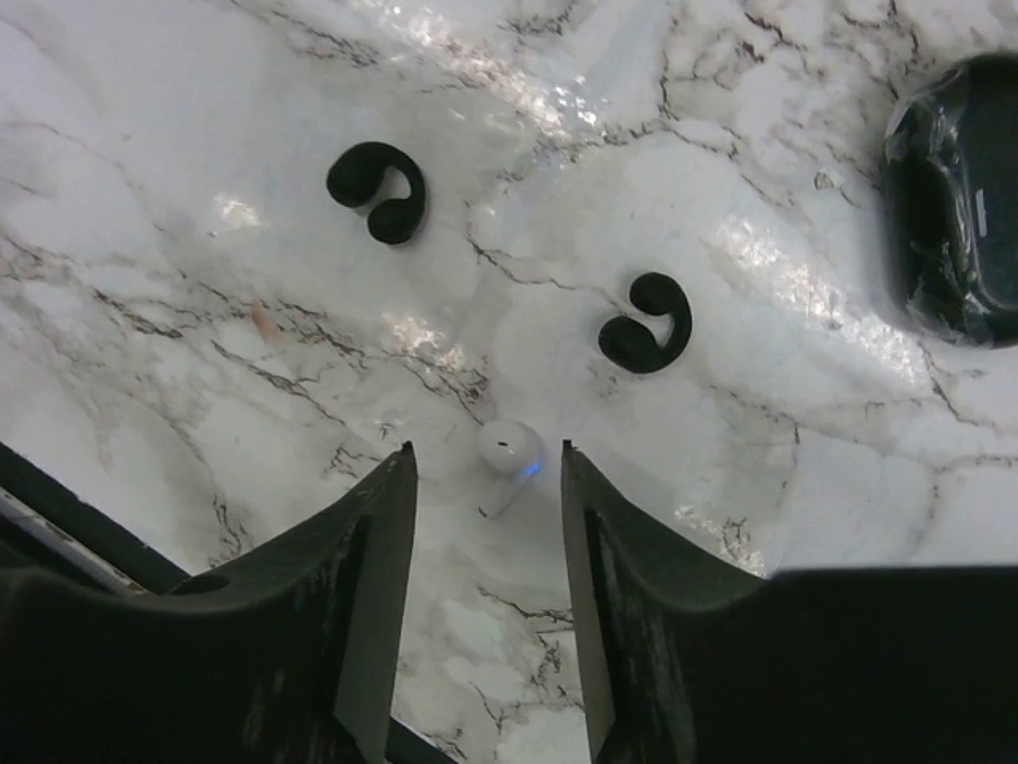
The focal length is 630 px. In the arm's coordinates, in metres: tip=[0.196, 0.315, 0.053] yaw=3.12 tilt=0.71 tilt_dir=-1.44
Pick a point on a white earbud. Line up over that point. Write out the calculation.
White earbud: pixel (506, 444)
Spot straight below the gripper: (509, 430)
Error right in the picture ≈ -0.001 m
Error up in the picture ≈ -0.005 m
Picture right, in the arm's axes = (cos(yaw), sin(yaw)) = (cos(3.12), sin(3.12)) = (-1.000, 0.022)
Picture up, in the arm's axes = (-sin(yaw), cos(yaw)) = (-0.022, -1.000)
Move = error right × picture right + error up × picture up = -0.001 × (-1.000, 0.022) + (-0.005) × (-0.022, -1.000) = (0.001, 0.005) m
Target = tip + move = (0.196, 0.315) + (0.001, 0.005) = (0.197, 0.320) m
Distance to move = √(0.001² + 0.005²) = 0.005 m
Lined up before moving (within 0.02 m)? 0.005 < 0.02, so yes
